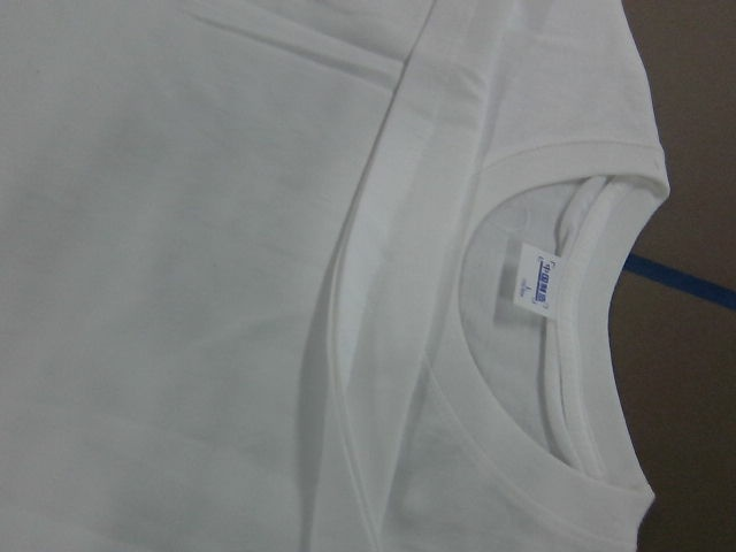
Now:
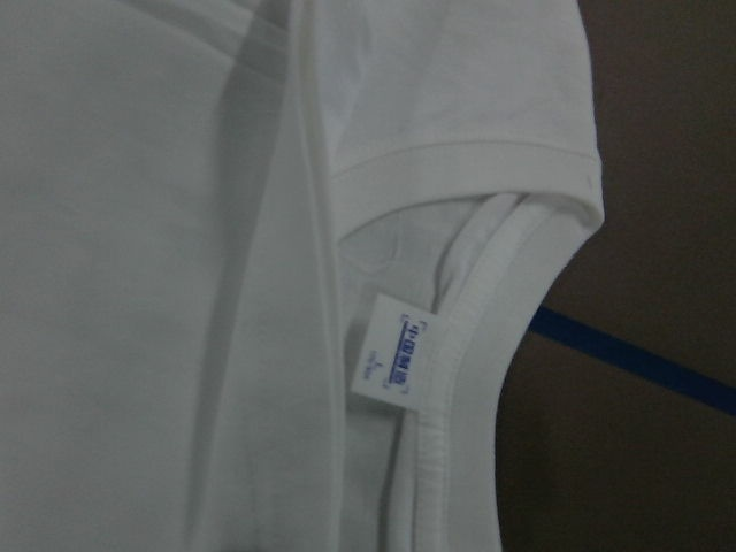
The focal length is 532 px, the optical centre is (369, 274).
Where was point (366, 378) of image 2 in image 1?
[521, 296]
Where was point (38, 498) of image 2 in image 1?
[331, 371]
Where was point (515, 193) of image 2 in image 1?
[605, 176]
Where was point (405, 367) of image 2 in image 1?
[544, 291]
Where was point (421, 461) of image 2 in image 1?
[561, 353]
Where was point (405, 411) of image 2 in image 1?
[547, 319]
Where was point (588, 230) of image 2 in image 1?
[659, 199]
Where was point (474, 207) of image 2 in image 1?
[576, 187]
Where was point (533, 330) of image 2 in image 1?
[624, 267]
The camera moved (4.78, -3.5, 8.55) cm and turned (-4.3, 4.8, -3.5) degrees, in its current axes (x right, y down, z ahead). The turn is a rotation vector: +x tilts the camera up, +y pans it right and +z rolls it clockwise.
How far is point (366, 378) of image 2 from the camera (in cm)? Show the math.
In image 1: (521, 296)
Lens distortion: small
With the camera's turn undone = (521, 296) rotated by (4.3, -4.8, 3.5) degrees = (473, 264)
Shift in y = 264 - 378 = -114 px
Pixels from centre = 264 - 274 = -10 px
Depth = (focal length · move down - pixels from centre · move ahead) / shift = (532 · (-3.5) - (-10) · 8.55) / (-114) = (-1862 - (-85.5)) / (-114) = -1776.5 / (-114) = 15.6 cm
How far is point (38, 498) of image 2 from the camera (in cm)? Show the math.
In image 1: (331, 371)
Lens distortion: small
With the camera's turn undone = (331, 371) rotated by (4.3, -4.8, 3.5) degrees = (282, 327)
Shift in x = 282 - 38 = 244 px
Pixels from centre = 282 - 369 = -87 px
Depth = (focal length · move right - pixels from centre · move ahead) / shift = (532 · 4.78 - (-87) · 8.55) / 244 = (2542.96 - (-743.85)) / 244 = 3286.81 / 244 = 13.5 cm
